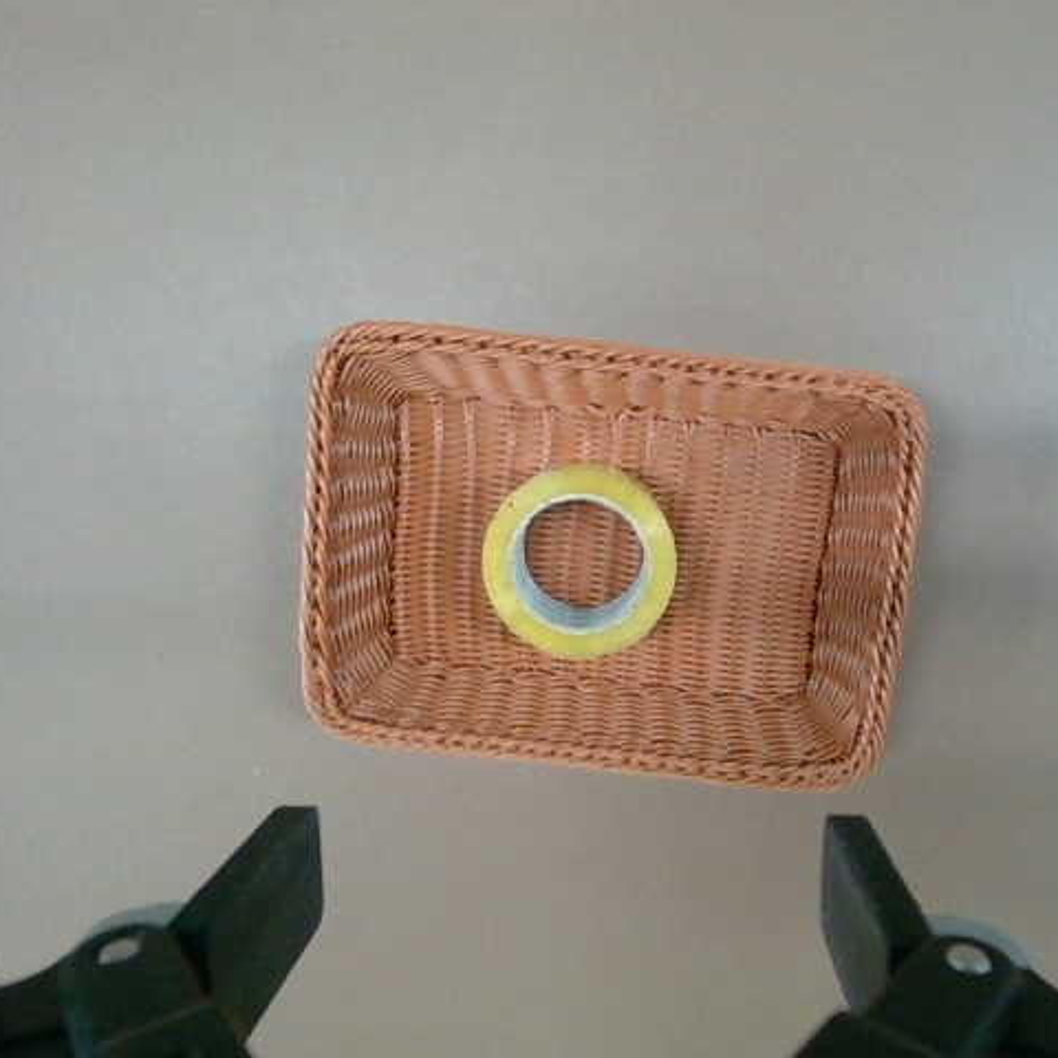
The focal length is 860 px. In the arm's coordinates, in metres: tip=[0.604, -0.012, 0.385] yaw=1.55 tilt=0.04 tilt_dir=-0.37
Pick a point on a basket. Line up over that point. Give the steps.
Basket: at (781, 468)
Spot straight below the gripper: (621, 559)
Error right in the picture ≈ 0.101 m
Error up in the picture ≈ 0.056 m
Picture right, in the arm's axes = (cos(yaw), sin(yaw)) = (cos(1.55), sin(1.55)) = (0.021, 1.000)
Picture up, in the arm's axes = (-sin(yaw), cos(yaw)) = (-1.000, 0.021)
Move = error right · picture right + error up · picture up = 0.101 · (0.021, 1.000) + 0.056 · (-1.000, 0.021) = (-0.054, 0.102) m
Target = tip + move = (0.604, -0.012) + (-0.054, 0.102) = (0.550, 0.090) m
Distance to move = √((-0.054)² + 0.102²) = 0.115 m
Already lined up (within 0.02 m)? 0.115 ≥ 0.02, so no
